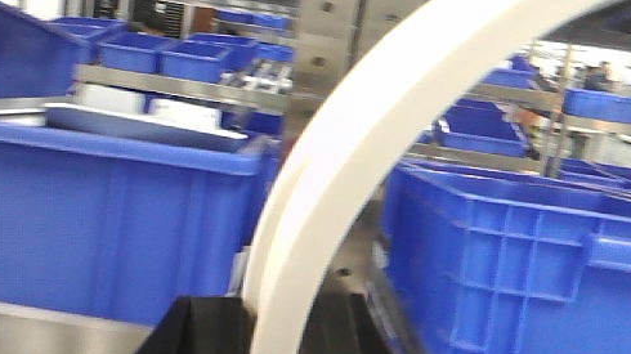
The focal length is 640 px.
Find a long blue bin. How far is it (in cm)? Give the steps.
Position in the image: (67, 222)
Edge pixels: (51, 307), (66, 132)
Apparent span = √((66 − 51)² + (307 − 132)²) = 176 px
Physical span ≈ 15.3 cm
Depth = focal length × physical span / apparent span = 640 × 15.3 / 176 = 55.6 cm
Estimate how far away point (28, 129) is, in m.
0.511
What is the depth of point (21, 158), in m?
0.514
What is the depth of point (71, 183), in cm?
52.1
